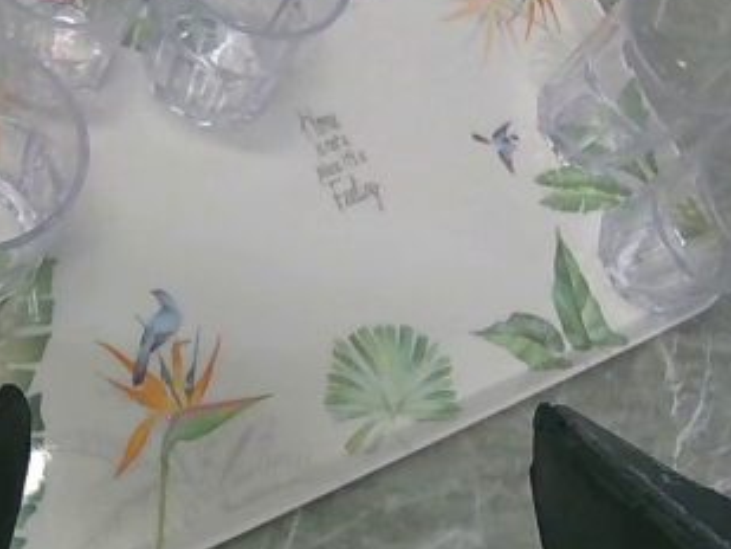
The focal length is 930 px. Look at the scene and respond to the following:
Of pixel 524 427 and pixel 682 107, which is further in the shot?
pixel 682 107

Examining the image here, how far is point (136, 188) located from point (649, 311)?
0.288m

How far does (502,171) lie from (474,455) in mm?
159

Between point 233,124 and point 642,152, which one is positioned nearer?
point 233,124

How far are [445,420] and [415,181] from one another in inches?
4.98

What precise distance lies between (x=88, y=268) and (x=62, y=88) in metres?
0.086

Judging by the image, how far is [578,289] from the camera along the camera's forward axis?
513mm

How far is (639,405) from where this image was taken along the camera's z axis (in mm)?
510

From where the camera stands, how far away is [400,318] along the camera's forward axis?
1.505 ft

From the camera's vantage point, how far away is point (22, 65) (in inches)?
16.46

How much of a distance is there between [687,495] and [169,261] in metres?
0.341

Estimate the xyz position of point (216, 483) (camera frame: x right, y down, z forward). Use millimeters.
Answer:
(-65, 90, 394)

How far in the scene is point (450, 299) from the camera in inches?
18.70

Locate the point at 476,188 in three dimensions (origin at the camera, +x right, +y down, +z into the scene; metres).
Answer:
(0.059, -0.046, 0.507)

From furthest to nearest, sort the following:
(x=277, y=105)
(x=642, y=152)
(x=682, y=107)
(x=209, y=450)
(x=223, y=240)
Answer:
(x=682, y=107) > (x=642, y=152) > (x=277, y=105) > (x=223, y=240) > (x=209, y=450)

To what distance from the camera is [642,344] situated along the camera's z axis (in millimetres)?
527

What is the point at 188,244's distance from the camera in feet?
1.396

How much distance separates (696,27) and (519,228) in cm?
24.2

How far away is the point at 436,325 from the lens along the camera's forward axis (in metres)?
0.466

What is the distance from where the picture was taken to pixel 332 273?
45.1cm

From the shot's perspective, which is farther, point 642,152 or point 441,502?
point 642,152

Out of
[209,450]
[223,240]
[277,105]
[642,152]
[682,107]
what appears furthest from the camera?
[682,107]

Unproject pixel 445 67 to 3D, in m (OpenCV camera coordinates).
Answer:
(0.044, -0.116, 0.529)
